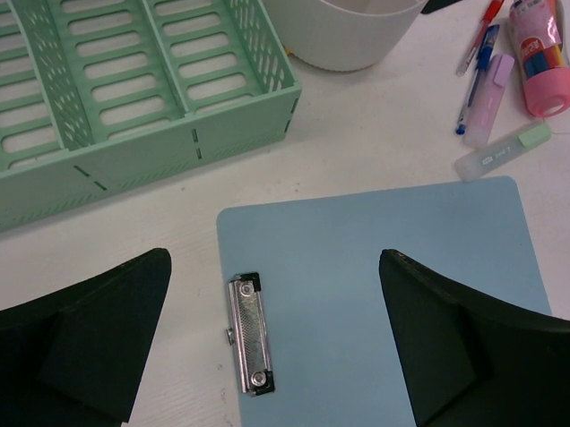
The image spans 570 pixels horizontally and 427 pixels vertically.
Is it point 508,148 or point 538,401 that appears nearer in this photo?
point 538,401

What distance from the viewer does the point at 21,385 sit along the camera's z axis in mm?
68

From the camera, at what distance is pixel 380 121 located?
1.160 ft

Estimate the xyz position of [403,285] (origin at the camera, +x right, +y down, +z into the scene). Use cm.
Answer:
(4.1, 2.5, 12.0)

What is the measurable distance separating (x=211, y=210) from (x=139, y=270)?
0.623ft

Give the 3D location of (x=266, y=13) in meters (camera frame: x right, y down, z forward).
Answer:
(-0.014, -0.153, 0.269)

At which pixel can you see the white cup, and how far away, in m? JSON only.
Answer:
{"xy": [344, 36], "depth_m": 0.287}

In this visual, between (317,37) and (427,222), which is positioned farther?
(427,222)

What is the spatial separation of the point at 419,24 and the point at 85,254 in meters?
0.410

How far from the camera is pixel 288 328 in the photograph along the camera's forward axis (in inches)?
11.68

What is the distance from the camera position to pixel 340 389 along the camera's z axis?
0.292 m

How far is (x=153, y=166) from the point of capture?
27.5cm

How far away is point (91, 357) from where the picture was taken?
0.300 ft

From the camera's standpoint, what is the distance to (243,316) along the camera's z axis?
0.939 feet

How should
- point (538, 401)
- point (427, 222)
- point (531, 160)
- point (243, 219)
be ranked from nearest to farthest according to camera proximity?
point (538, 401) < point (243, 219) < point (427, 222) < point (531, 160)

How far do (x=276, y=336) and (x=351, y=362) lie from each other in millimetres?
70

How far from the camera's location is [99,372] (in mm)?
95

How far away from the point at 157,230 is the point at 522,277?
0.350 meters
